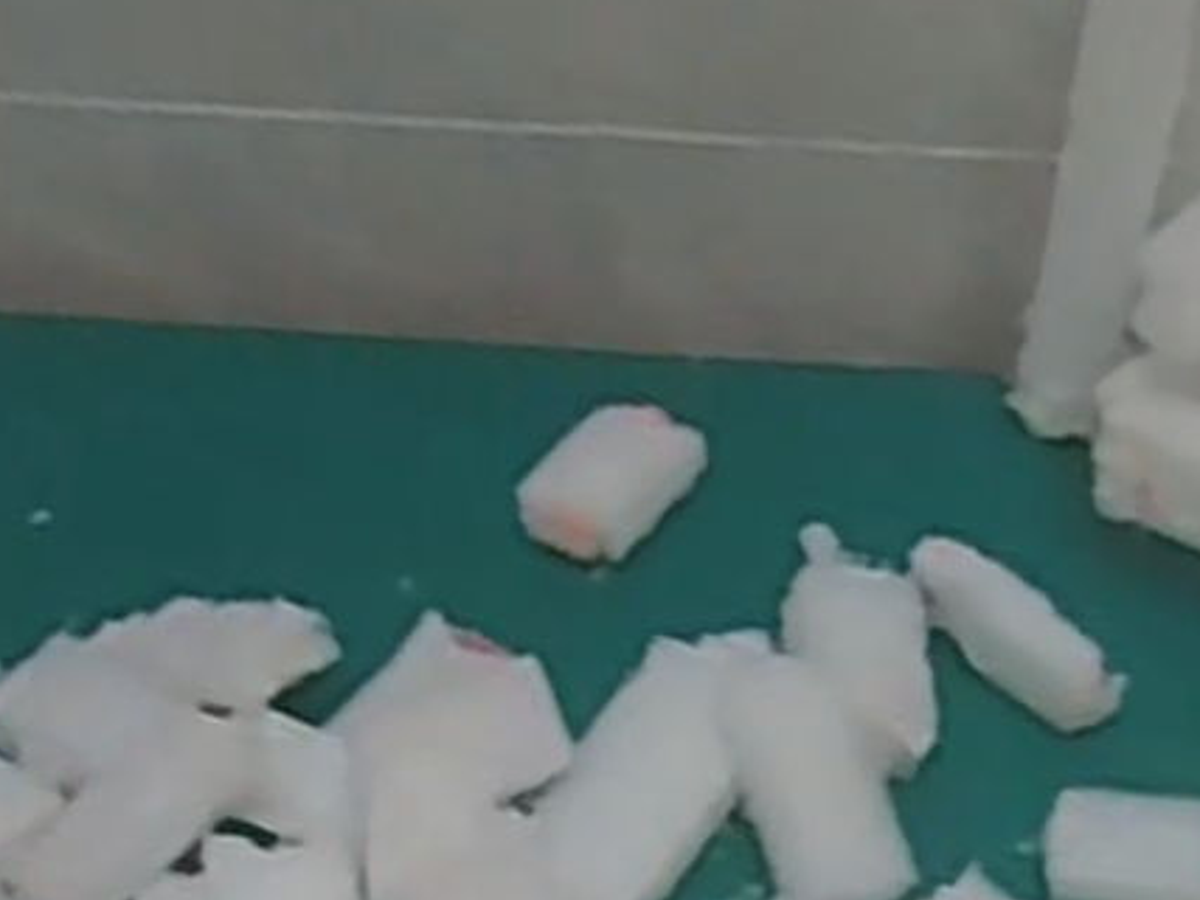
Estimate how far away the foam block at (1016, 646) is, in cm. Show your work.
Endpoints: (918, 541), (1106, 720)
Physical size ≈ 6.6 cm
Size in pixels = √((1106 - 918)² + (720 - 541)²) = 260 px
Focal length ≈ 2240 px
Distance from the camera = focal length · physical size / size in pixels = 2240 · 6.6 / 260 = 56.9 cm
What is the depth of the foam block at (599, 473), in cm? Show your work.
Endpoints: (669, 414), (546, 548)
Physical size ≈ 4.9 cm
Size in pixels = √((669 - 546)² + (548 - 414)²) = 182 px
Distance from the camera = focal length · physical size / size in pixels = 2240 · 4.9 / 182 = 60.3 cm
